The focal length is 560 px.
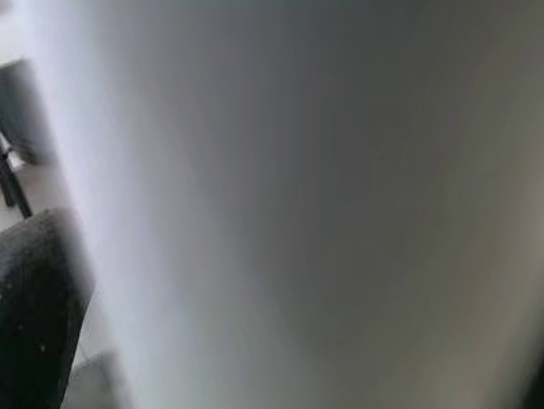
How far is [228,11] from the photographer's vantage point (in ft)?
0.126

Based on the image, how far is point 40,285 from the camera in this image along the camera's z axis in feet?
0.237

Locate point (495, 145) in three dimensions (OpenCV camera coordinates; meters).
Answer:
(0.017, -0.005, 0.043)

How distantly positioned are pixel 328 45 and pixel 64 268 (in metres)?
0.053

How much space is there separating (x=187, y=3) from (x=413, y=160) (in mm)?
21

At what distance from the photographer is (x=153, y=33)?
0.040 m

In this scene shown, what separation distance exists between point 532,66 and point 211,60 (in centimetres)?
2.3

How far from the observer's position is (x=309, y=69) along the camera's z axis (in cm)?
4.0

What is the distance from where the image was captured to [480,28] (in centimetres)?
3.9

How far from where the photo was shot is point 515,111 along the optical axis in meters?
0.042

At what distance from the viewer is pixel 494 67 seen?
40 mm

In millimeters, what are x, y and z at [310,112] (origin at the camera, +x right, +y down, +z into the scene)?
(3, -7, 42)

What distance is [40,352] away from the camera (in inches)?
2.95

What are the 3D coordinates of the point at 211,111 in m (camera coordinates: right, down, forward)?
(-0.005, -0.007, 0.041)

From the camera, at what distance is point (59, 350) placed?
3.16 inches

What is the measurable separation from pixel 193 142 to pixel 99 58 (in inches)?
0.41
